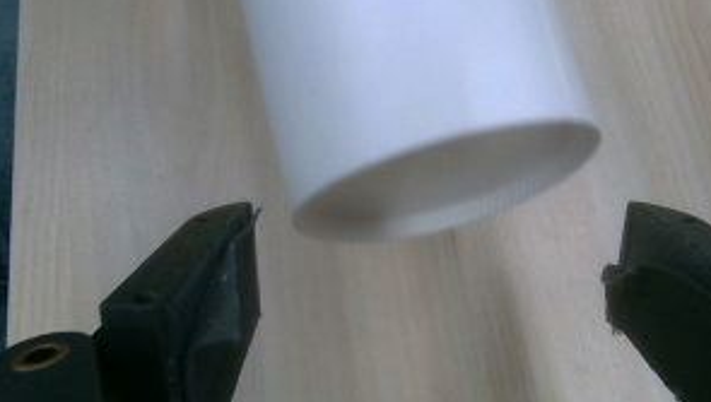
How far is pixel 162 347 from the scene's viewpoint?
0.066m

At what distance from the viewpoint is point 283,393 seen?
0.514 feet

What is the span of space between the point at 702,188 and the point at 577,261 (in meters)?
0.045

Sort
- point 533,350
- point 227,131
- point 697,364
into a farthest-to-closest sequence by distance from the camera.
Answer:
point 227,131 > point 533,350 > point 697,364

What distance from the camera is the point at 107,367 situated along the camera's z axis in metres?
0.067

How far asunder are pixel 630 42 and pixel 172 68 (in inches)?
6.26

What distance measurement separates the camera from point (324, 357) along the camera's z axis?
6.20 inches

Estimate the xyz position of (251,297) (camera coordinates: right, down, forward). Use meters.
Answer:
(-0.018, 0.017, 0.092)

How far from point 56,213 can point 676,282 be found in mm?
182

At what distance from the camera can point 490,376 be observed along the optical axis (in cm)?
14.9

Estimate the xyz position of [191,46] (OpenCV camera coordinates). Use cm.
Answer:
(-5.9, -5.6, 19.3)

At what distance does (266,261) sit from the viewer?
16.8 cm

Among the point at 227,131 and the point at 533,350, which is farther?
the point at 227,131

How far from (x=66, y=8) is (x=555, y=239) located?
19.7 cm

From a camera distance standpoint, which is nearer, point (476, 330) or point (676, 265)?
point (676, 265)

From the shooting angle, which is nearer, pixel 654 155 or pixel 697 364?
pixel 697 364

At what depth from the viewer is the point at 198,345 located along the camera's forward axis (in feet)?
0.241

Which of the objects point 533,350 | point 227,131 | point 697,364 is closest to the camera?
point 697,364

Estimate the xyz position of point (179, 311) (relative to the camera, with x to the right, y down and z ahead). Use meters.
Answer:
(-0.022, 0.014, 0.069)

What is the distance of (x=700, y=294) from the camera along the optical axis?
71 millimetres

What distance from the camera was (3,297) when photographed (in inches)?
10.25

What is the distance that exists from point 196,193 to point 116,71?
0.059 meters

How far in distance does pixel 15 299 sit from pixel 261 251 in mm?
81
